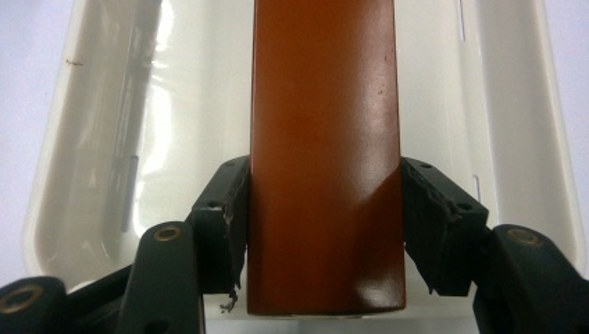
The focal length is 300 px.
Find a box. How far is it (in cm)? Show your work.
Position in the image: (324, 139)
Endpoints: (251, 157), (399, 155)
Apparent span = sqrt((399 - 251)^2 + (157 - 155)^2) = 148 px
True span: about 4.1 cm
Depth = focal length * true span / apparent span = 300 * 4.1 / 148 = 8.3 cm
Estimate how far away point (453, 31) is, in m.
0.177
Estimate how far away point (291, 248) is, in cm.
8.0
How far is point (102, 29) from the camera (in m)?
0.124
